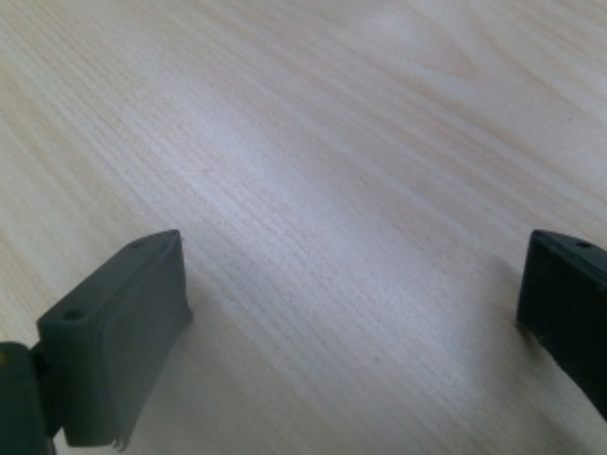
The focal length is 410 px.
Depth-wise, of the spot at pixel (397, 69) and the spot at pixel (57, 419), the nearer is the spot at pixel (57, 419).
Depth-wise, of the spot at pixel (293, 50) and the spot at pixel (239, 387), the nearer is the spot at pixel (239, 387).
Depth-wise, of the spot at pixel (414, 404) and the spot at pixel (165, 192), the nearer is the spot at pixel (414, 404).
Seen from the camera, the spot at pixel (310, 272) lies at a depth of 11 cm.
